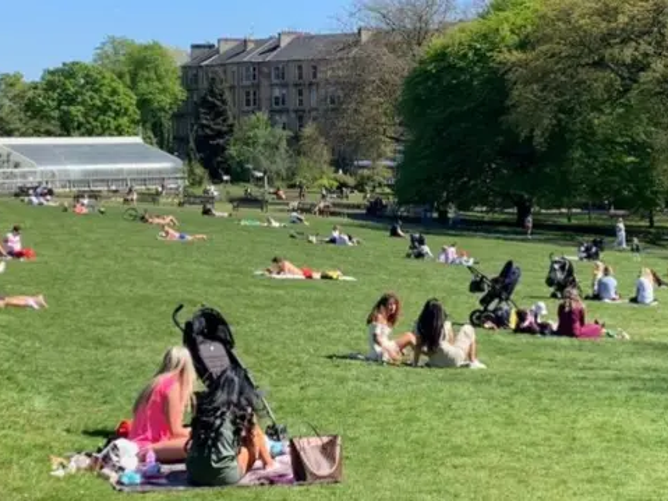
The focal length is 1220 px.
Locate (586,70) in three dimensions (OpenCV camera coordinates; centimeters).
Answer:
(1161, -828, 5642)

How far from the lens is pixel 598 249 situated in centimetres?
4168

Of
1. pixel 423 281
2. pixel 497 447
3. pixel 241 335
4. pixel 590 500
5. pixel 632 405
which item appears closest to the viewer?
pixel 590 500

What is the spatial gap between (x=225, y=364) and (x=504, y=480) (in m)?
3.04

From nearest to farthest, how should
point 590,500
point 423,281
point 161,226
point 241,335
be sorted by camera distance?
point 590,500, point 241,335, point 423,281, point 161,226

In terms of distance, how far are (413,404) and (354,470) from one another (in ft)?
10.8

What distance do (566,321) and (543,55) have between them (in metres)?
37.7

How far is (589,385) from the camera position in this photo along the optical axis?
1587cm

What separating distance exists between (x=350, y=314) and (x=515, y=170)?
41462 millimetres

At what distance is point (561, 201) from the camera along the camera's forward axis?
204 feet

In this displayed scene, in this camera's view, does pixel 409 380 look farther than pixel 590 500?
Yes

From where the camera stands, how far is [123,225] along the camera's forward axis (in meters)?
47.2

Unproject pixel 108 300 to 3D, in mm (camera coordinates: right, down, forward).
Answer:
(-4352, 967, 23567)

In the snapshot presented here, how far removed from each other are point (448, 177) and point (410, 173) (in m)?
2.21

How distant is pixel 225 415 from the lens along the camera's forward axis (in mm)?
10112

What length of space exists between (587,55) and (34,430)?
48.0 m

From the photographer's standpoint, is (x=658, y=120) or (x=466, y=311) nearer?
(x=466, y=311)

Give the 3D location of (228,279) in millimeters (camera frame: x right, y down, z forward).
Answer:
(-2508, 693, 28969)

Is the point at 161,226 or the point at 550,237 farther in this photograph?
the point at 550,237

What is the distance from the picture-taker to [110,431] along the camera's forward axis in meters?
12.3

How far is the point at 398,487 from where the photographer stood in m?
10.2

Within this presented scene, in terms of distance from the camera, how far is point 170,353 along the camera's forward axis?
11225 millimetres

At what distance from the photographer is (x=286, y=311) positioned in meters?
23.3
